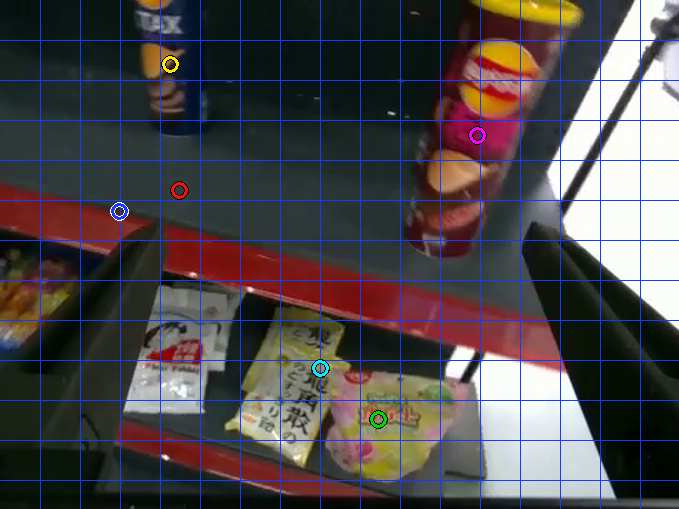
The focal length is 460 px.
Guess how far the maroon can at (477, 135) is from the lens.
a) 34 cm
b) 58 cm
a
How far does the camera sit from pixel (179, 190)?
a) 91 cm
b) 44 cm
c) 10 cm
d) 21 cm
b
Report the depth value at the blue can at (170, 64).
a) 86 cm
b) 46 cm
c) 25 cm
b
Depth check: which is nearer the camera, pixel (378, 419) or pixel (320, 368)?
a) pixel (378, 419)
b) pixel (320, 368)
a
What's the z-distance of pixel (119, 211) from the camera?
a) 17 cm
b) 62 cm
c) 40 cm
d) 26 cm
c
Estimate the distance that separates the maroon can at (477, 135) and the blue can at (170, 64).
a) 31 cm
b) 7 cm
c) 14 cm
a
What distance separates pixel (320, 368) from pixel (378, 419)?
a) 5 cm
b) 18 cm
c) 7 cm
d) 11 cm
b
